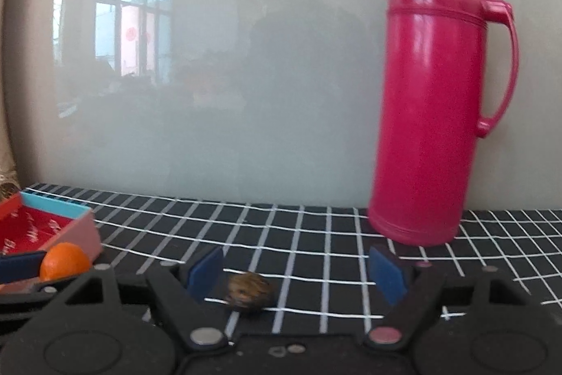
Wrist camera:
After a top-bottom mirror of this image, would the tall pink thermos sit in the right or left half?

right

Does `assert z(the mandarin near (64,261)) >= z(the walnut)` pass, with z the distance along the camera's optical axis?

no

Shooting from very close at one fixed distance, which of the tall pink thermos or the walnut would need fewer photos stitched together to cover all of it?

the walnut

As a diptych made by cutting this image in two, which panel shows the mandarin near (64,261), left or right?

left

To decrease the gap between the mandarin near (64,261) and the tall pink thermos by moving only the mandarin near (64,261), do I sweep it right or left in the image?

right

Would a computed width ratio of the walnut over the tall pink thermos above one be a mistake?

yes

